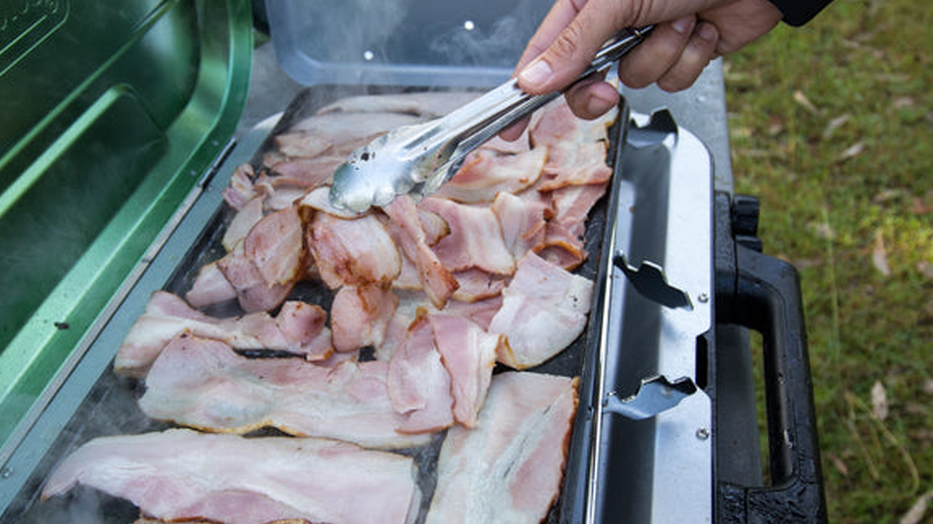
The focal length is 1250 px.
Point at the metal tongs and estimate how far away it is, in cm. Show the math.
Pixel: (447, 139)
Opposite edges: (330, 202), (649, 31)
Size in pixels = √((649 - 330)² + (202 - 31)²) = 362 px
Physical size ≈ 22.0 cm
Distance = focal length × physical size / size in pixels = 1250 × 22.0 / 362 = 76.0 cm
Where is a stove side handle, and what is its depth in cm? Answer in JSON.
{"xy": [791, 413], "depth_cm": 66.5}
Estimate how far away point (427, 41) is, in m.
0.975
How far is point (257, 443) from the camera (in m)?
0.662
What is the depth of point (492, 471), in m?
0.623
